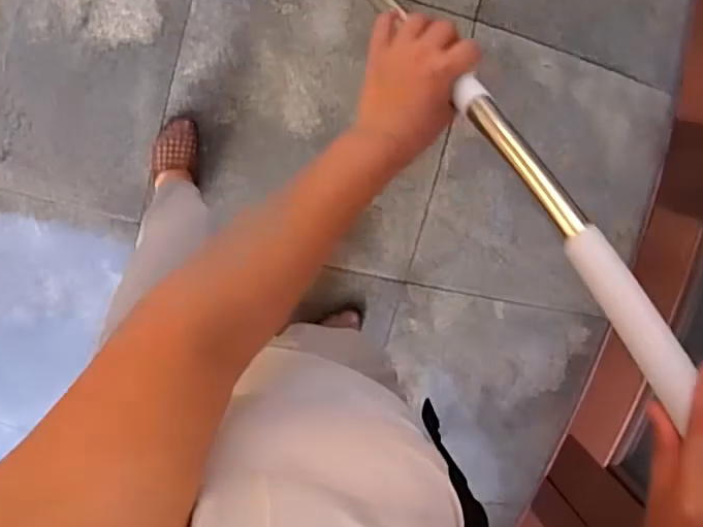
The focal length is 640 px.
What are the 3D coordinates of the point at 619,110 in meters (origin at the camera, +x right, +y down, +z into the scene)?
(0.669, -0.347, 1.430)

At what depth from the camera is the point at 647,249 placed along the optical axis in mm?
1524

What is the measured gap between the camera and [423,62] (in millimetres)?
476

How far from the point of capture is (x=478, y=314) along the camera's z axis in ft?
4.977

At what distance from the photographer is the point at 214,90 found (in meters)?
1.232

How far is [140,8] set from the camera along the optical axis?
3.772 feet

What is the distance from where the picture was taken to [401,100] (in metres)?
0.475

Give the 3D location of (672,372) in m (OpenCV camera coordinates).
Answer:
(0.191, 0.070, 0.339)

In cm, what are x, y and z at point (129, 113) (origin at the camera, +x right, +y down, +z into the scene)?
(-44.8, -30.1, 120.4)

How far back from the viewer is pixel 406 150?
0.482 metres

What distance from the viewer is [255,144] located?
1270 mm

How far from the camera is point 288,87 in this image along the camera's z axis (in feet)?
4.140
